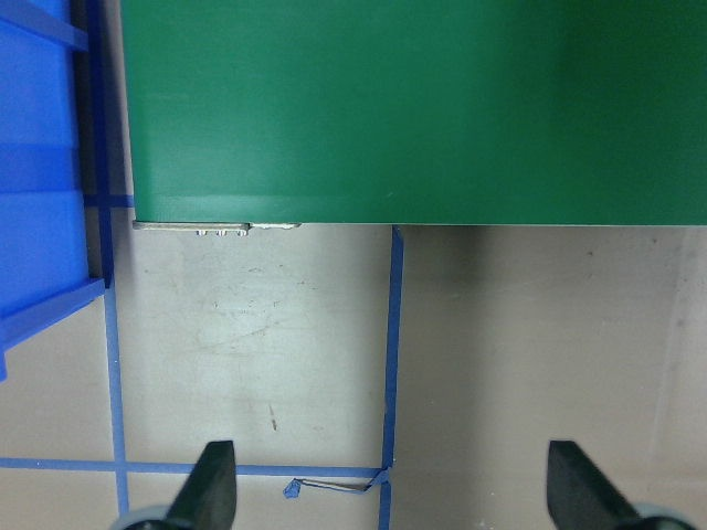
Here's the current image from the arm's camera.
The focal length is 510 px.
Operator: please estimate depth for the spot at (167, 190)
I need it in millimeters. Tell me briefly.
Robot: The estimated depth of the spot at (167, 190) from the camera is 345 millimeters.
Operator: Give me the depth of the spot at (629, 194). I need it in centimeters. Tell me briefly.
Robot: The spot at (629, 194) lies at roughly 34.7 centimeters from the camera.
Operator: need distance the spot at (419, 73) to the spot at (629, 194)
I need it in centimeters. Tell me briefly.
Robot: distance from the spot at (419, 73) to the spot at (629, 194) is roughly 16.4 centimeters
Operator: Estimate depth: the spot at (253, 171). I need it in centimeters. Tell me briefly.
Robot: In camera coordinates, the spot at (253, 171) has a depth of 34.3 centimeters.
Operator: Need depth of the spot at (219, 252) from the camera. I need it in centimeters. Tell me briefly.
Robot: The distance between the lens and the spot at (219, 252) is 42.5 centimeters.
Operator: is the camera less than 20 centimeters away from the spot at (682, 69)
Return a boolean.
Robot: false
